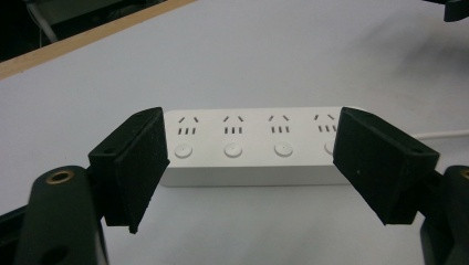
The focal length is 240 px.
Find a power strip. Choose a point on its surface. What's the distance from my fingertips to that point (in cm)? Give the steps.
Where the fingertips would meet: pixel (245, 122), depth ~ 10.8 cm
Power strip: pixel (243, 146), depth ~ 20.6 cm
Forward = object depth - fingertip depth = 20.6 - 10.8 = 9.8 cm
Right of the fingertips ~ 0.3 cm
Down from the fingertips ~ 1.6 cm
Total distance = sqrt(forward**2 + right**2 + down**2) = sqrt(9.8**2 + 0.3**2 + 1.6**2) = 9.9 cm
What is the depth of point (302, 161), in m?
0.193
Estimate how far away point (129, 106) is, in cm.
29.5
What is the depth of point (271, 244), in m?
0.181
